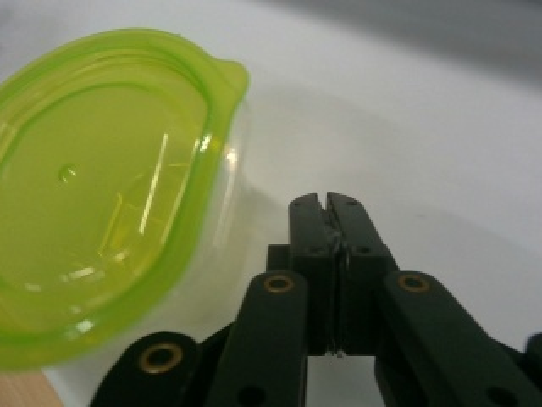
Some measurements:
> In this picture, how far from the camera is the surface at (248, 41) in centimetres? Digits only.
19.5
> What is the distance between the camera and the surface at (304, 158) in centimetres? Digits only.
15.7
> What is the depth value of the surface at (200, 22) in centimetres? Digits only.
21.3
> Find the difference in distance from the camera, the surface at (425, 87) versus the surface at (420, 238). Answer in centimetres. Digits only.
2.2
> From the camera, how far is the surface at (515, 77) in centimetres? Digits only.
14.0
> What's the depth of the surface at (415, 121) in this frame in centimetres? Digits only.
14.7
